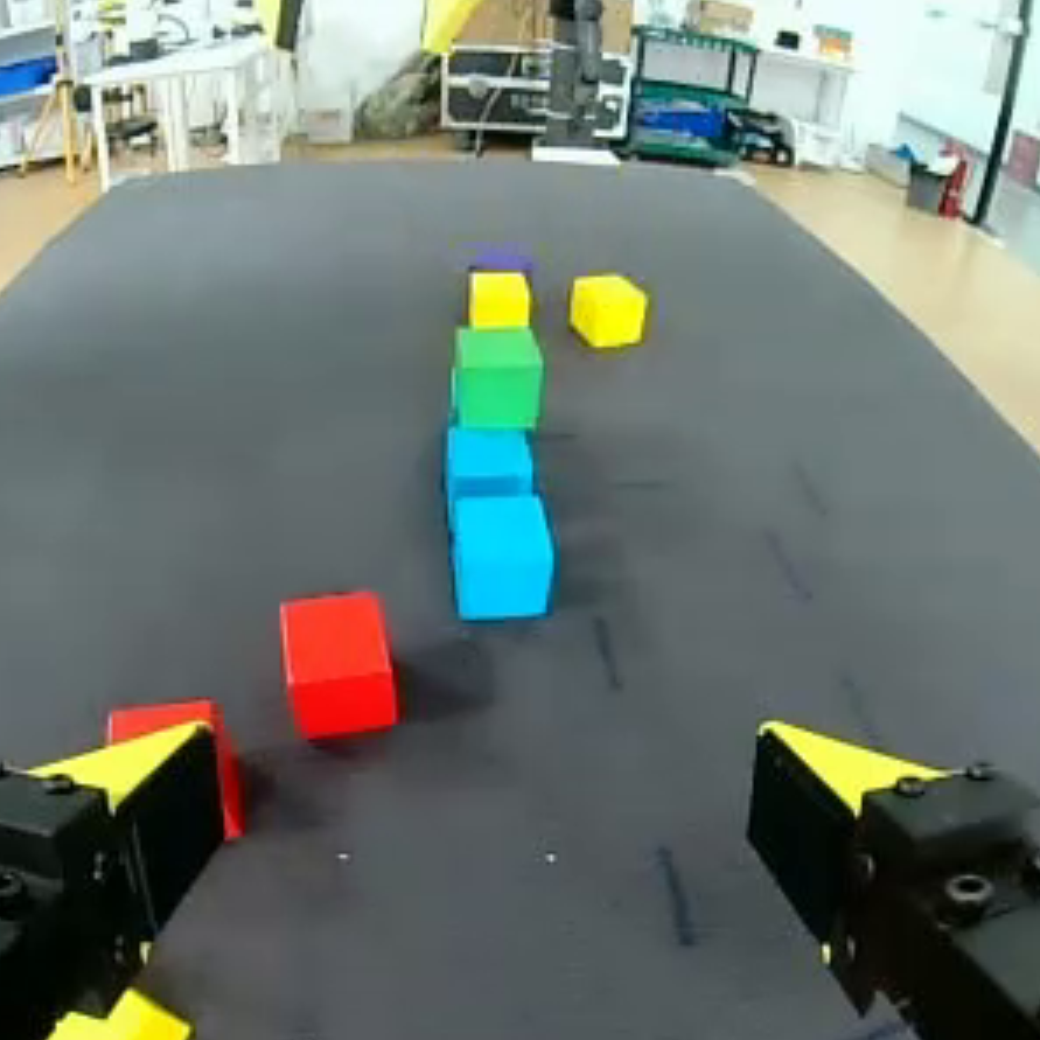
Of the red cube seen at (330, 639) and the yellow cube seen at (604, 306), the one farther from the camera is the yellow cube.
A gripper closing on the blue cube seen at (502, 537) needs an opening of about 1.2in.
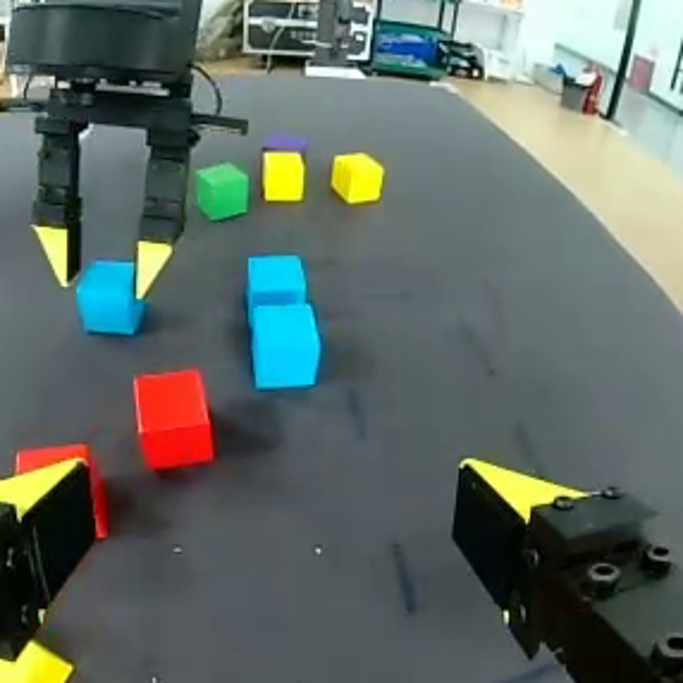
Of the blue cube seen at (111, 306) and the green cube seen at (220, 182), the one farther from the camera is the green cube.
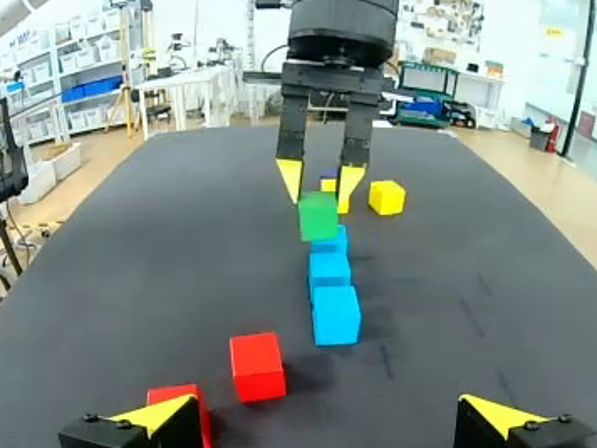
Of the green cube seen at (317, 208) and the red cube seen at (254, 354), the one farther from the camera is the green cube.
